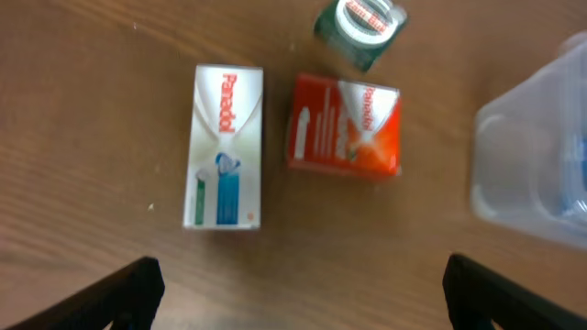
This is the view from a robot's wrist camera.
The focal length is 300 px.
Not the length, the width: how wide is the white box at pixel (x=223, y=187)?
Approx. 0.050 meters.
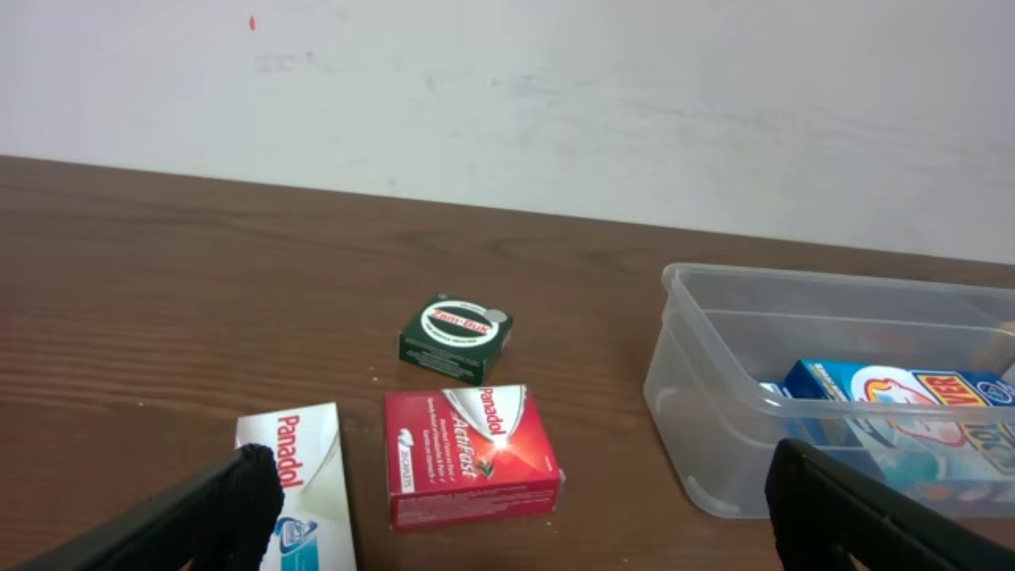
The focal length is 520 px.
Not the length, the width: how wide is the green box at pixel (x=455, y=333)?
Approx. 0.069 meters.
